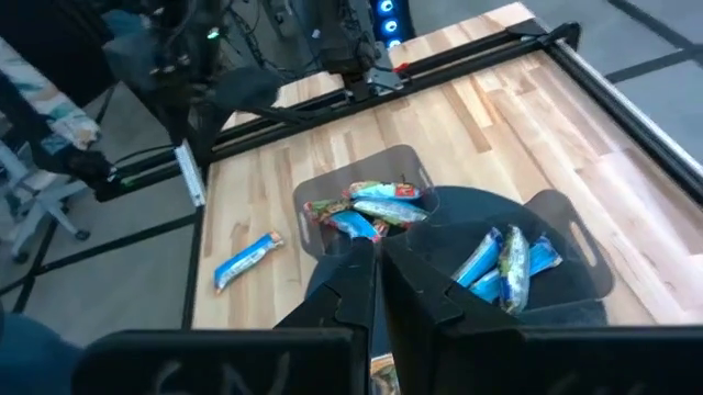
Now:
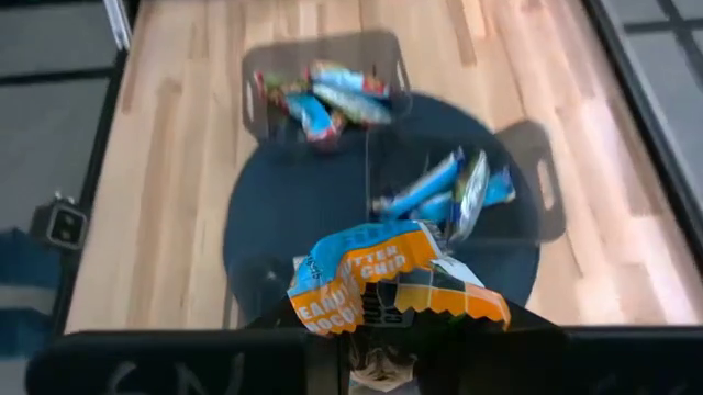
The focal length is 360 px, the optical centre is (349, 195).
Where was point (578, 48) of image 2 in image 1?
[579, 113]
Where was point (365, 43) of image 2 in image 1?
[390, 157]
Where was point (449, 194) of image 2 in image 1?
[496, 271]
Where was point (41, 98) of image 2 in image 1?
[133, 255]
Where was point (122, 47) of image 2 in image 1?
[199, 204]
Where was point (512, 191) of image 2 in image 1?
[556, 255]
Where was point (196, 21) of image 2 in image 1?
[252, 171]
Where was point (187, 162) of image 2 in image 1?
[261, 289]
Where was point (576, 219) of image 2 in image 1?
[632, 270]
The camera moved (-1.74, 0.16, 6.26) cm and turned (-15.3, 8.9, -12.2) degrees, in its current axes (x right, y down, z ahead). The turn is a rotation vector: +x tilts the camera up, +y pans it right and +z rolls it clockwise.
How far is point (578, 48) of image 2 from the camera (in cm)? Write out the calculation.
Same point in image 1: (579, 113)
Lens distortion: small
Without the rotation = (579, 113) rotated by (15.3, -8.9, 12.2) degrees = (543, 63)
Disparity in x = 543 - 578 = -35 px
Pixels from centre = 543 - 349 = 194 px
Depth = (focal length · move right - pixels from centre · move ahead) / disparity = (360 · (-1.74) - 194 · 6.26) / (-35) = (-626.4 - 1214.44) / (-35) = -1840.84 / (-35) = 52.6 cm
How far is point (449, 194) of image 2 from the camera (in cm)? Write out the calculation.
Same point in image 1: (496, 271)
Lens distortion: small
Without the rotation = (496, 271) rotated by (15.3, -8.9, 12.2) degrees = (423, 194)
Disparity in x = 423 - 449 = -26 px
Pixels from centre = 423 - 349 = 74 px
Depth = (focal length · move right - pixels from centre · move ahead) / disparity = (360 · (-1.74) - 74 · 6.26) / (-26) = (-626.4 - 463.24) / (-26) = -1089.64 / (-26) = 41.9 cm
